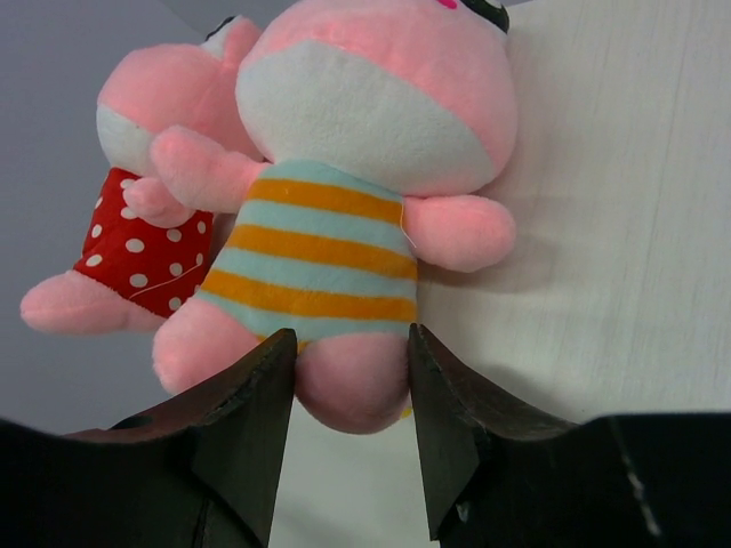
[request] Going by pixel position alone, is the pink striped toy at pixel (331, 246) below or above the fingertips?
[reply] above
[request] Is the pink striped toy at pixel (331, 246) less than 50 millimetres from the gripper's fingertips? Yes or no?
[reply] yes
